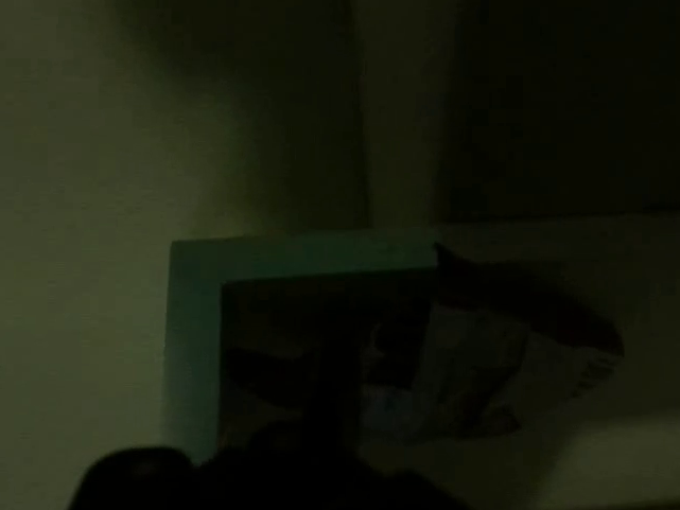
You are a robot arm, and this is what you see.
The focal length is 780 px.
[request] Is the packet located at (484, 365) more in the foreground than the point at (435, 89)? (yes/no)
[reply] no
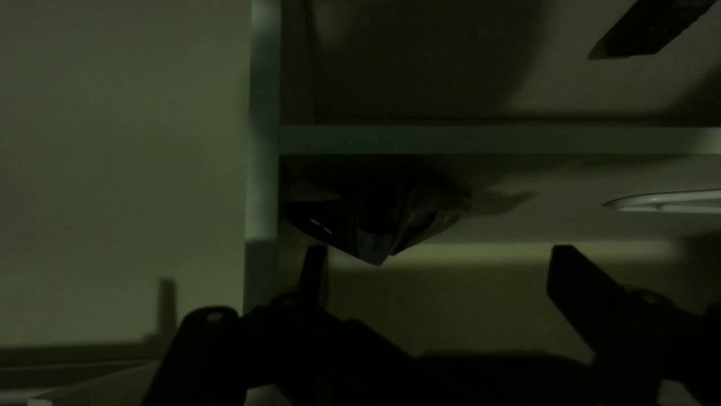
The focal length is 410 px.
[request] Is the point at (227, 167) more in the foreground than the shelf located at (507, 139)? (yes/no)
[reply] no
